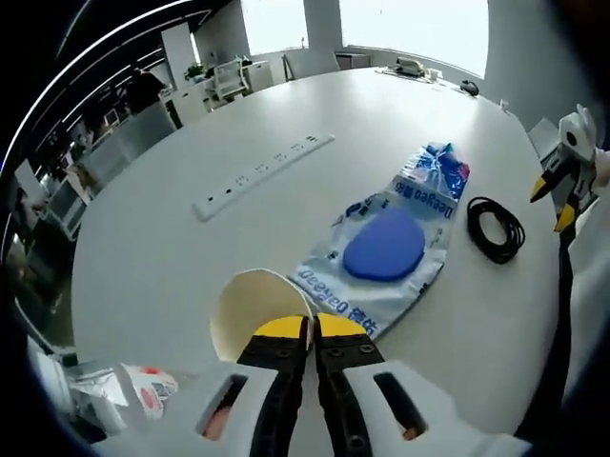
range to point (461, 202) (centimeters):
25.2
point (346, 358) z-depth (centimeters):
6.6
point (300, 220) distance to camera (centimeters):
25.7
estimated depth of point (243, 268) (centimeters):
22.1
depth of point (448, 300) (centimeters):
17.0
depth of point (281, 89) (centimeters):
71.9
point (333, 290)–point (448, 300) distance (centimeters):
13.1
